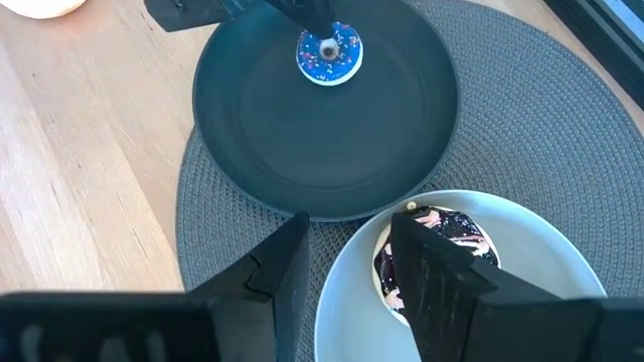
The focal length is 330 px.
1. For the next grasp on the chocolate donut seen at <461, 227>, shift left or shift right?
right
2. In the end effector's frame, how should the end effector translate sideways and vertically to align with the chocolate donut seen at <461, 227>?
right 81 mm / down 47 mm
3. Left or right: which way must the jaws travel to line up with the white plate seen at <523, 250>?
right
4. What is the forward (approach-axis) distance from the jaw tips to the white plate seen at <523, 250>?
105 mm
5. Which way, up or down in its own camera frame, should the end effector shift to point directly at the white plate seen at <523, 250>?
down
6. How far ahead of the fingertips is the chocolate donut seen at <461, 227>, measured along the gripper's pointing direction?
92 mm
